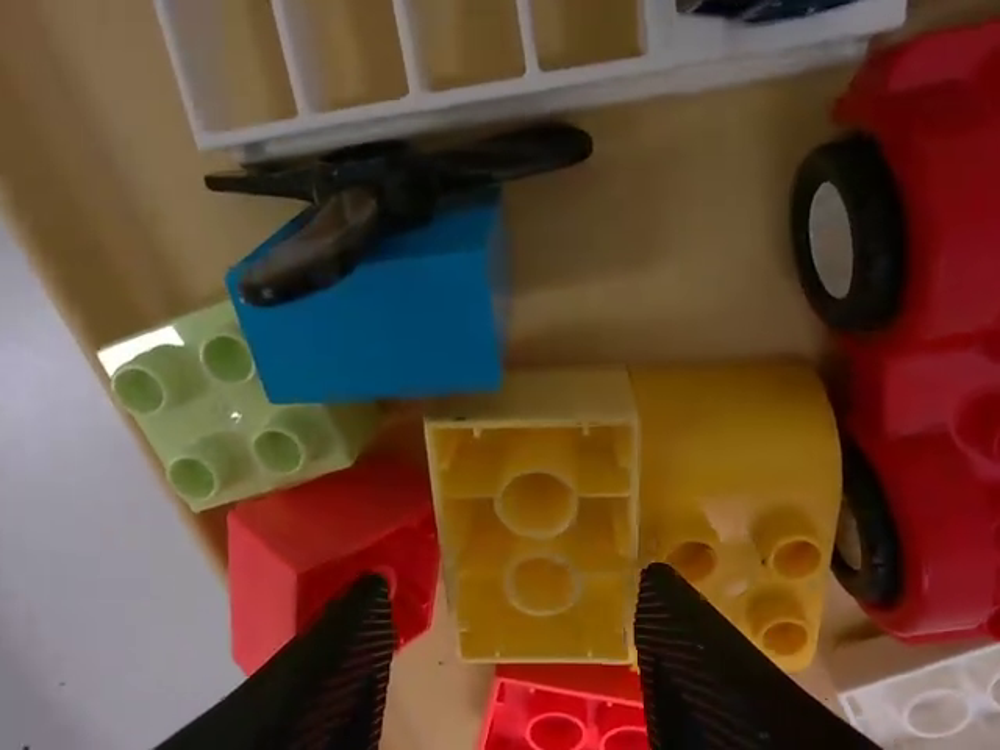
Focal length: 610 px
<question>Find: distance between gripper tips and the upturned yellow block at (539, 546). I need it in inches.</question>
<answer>Roughly 0.4 inches</answer>
